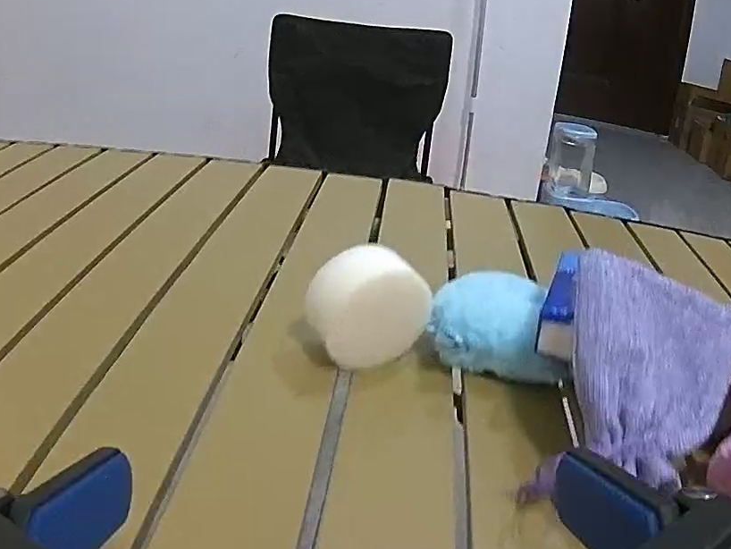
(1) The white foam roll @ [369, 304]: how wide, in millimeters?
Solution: 60 mm
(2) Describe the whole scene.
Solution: A tan slatted table fills most of the view, with a white rounded object, a fluffy blue item, a blue and white object and a purple cloth grouped toward the right. Behind it are a black chair against a pale wall and a dark doorway with boxes nearby. The blue-padded tips of a gripper show at the bottom corners.
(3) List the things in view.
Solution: There is a white rounded object, a fluffy light blue item, a blue and white box-like object, a purple cloth, a slatted table, a black chair, a clear and blue container, and some cardboard boxes.
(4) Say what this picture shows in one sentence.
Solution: A slatted tan table holds several soft-looking objects, seen from between two blue-padded gripper fingers.
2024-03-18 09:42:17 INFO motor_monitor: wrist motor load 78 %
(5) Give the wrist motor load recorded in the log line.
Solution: 78 %
